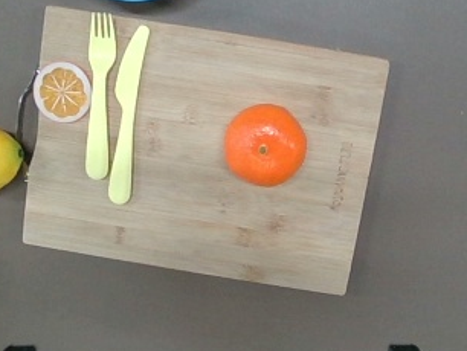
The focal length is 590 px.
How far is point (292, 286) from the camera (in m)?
0.591
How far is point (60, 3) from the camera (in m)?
0.565
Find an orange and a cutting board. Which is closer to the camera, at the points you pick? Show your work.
Orange: at (266, 144), depth ≈ 51.0 cm
Cutting board: at (194, 218), depth ≈ 58.3 cm
Depths: 51.0 < 58.3
Answer: orange
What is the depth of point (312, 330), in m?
0.608
